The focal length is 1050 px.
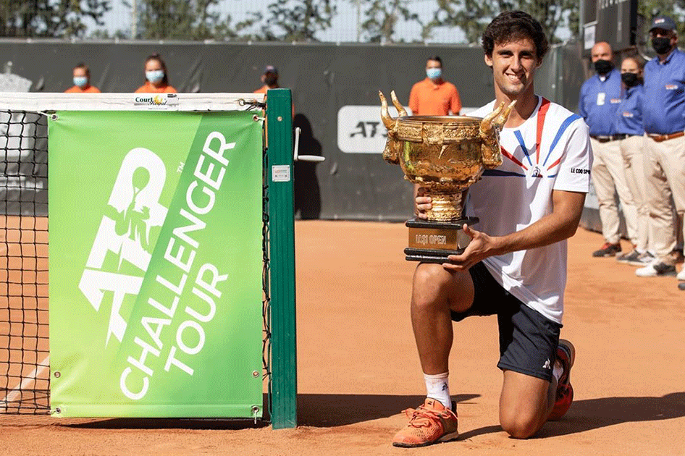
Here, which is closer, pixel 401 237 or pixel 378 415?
pixel 378 415

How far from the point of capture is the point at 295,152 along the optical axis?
468 cm

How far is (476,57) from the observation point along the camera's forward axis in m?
15.2

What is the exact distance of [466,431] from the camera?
188 inches

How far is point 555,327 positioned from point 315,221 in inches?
414

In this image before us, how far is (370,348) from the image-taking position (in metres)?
6.76

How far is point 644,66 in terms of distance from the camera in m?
11.2

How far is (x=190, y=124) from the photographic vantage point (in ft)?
15.2

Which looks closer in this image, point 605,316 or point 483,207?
point 483,207

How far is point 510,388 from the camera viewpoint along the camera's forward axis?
4.64 m

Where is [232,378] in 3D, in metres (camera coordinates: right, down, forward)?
(-0.49, 0.67, 4.67)

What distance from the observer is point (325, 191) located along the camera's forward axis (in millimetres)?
15219

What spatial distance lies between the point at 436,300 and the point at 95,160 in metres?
1.62

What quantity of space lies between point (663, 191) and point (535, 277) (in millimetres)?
5968

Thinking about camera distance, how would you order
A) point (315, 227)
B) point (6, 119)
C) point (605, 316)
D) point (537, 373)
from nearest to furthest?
point (537, 373), point (605, 316), point (6, 119), point (315, 227)

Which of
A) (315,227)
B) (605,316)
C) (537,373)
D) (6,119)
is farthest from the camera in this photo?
(315,227)

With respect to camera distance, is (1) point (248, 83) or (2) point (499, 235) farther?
(1) point (248, 83)

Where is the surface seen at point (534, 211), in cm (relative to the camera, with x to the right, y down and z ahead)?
(84, -7, 460)

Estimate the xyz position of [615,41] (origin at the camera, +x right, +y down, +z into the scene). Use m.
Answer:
(3.32, -2.27, 12.82)

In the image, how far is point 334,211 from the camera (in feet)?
50.1

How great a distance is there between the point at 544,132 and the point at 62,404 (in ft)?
8.04

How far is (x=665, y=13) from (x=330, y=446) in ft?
58.1

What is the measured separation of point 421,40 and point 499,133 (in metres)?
11.2
